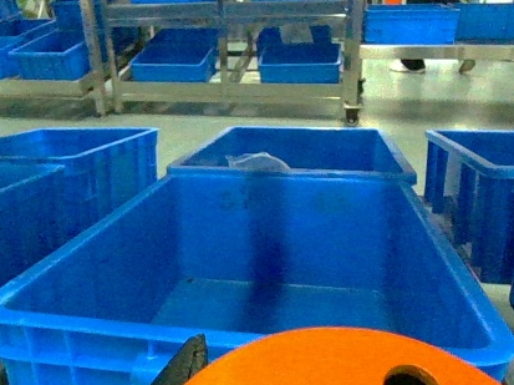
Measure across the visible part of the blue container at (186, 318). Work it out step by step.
Physical size ≈ 36.1 cm
Opposite edges: (7, 369), (450, 244)
Apparent size = √((450 − 7)² + (369 − 244)²) = 460 px
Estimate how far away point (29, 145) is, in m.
1.159
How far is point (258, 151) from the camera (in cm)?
110.2
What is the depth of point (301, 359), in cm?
7.8
